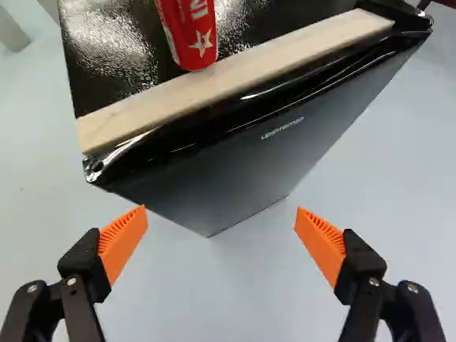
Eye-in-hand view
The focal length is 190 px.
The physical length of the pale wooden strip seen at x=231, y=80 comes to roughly 43cm.
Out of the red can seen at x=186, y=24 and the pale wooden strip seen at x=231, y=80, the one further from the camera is the pale wooden strip.
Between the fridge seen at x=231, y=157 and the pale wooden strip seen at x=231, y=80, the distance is 10cm.
